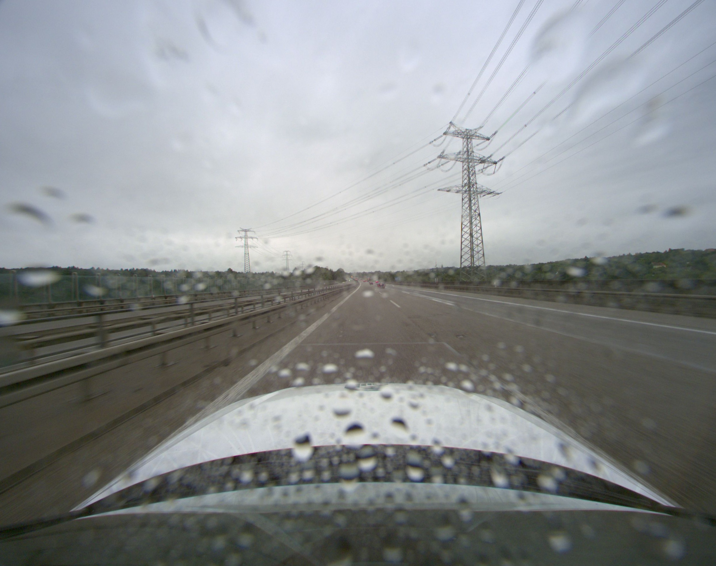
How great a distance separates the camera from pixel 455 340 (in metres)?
6.94

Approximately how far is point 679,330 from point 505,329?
15.9ft

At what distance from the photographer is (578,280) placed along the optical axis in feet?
64.1

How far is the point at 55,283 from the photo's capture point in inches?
858

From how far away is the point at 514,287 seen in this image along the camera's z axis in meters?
25.7

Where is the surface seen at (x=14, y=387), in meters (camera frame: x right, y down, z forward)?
(-3.35, 1.01, 2.58)

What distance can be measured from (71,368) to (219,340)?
3878 mm

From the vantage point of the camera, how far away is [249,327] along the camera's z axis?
9008 millimetres

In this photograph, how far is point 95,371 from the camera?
3317 mm

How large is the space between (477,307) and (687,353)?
9.70 meters

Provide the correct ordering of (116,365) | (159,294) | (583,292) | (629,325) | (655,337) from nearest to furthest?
1. (116,365)
2. (655,337)
3. (629,325)
4. (583,292)
5. (159,294)

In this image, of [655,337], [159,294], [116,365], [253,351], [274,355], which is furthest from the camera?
[159,294]

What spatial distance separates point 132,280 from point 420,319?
33156 millimetres

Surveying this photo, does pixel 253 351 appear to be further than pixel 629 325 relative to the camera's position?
No

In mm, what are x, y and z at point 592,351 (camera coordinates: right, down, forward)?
(4927, 1474, 5755)

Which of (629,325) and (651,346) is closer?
(651,346)

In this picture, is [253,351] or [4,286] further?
[4,286]

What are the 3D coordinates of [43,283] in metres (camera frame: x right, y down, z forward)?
(-25.24, 0.17, 21.15)

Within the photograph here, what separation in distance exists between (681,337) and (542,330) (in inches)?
118

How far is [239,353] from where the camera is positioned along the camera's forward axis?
19.3 ft

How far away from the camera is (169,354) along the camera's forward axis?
18.6ft

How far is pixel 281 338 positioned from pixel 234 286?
49.2m

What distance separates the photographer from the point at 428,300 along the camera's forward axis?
70.6ft
